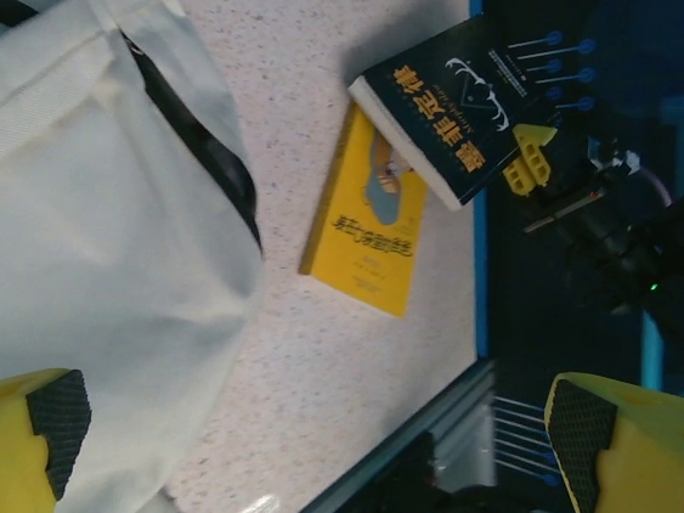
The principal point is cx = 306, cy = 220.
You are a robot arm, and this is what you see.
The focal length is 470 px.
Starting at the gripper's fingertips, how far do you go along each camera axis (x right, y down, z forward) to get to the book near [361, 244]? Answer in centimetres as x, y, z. (5.1, -1.1, 35.2)
